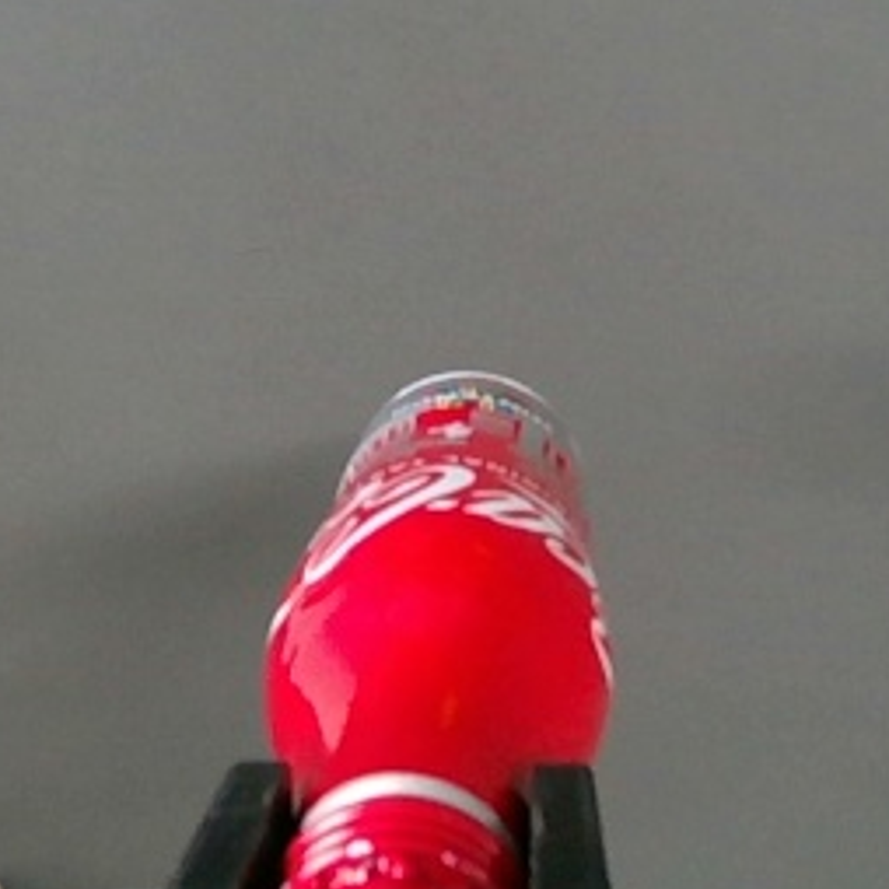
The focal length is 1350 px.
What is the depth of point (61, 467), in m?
0.49
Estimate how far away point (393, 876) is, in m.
0.13
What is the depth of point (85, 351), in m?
0.48
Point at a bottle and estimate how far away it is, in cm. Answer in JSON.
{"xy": [439, 663], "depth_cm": 16.0}
